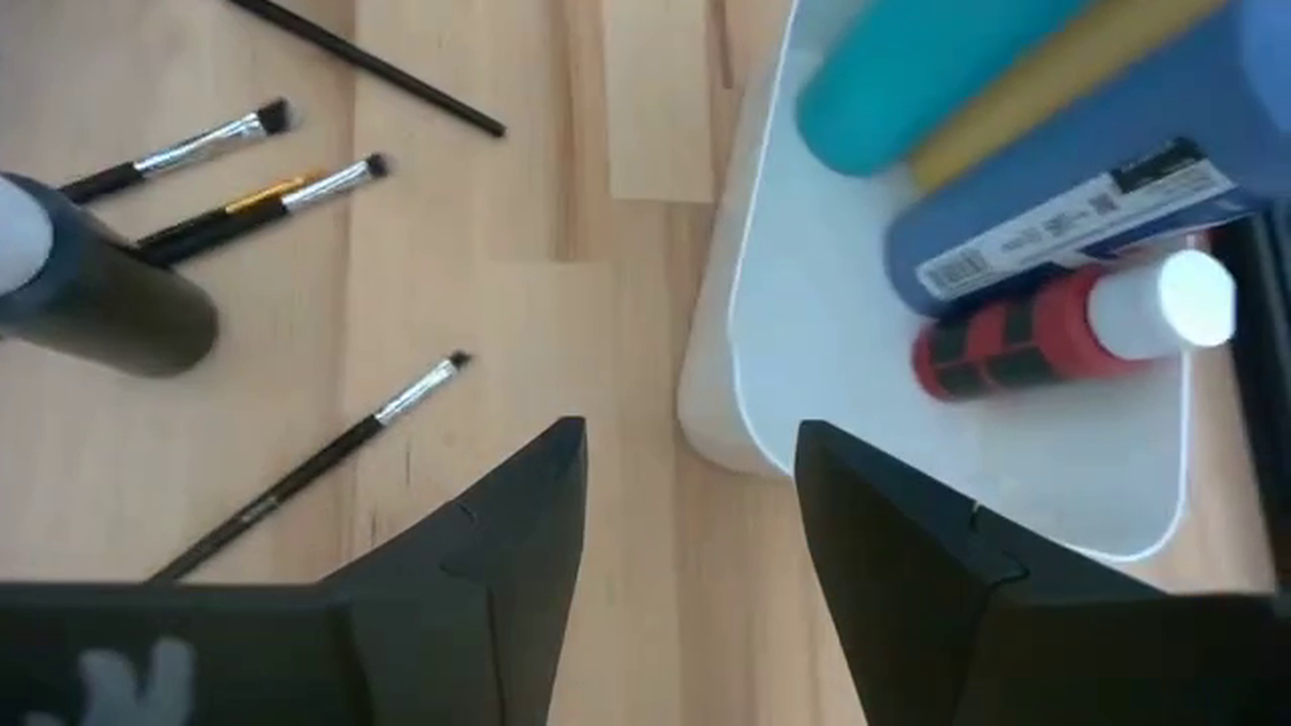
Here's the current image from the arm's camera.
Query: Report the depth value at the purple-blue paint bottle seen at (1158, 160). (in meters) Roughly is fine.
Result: 0.16 meters
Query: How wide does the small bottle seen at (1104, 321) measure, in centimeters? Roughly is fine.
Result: 3 centimeters
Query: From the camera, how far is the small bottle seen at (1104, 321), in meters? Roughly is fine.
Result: 0.19 meters
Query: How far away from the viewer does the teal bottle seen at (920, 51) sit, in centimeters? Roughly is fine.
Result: 21 centimeters
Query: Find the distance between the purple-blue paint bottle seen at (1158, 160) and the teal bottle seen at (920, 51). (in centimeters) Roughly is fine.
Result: 8 centimeters
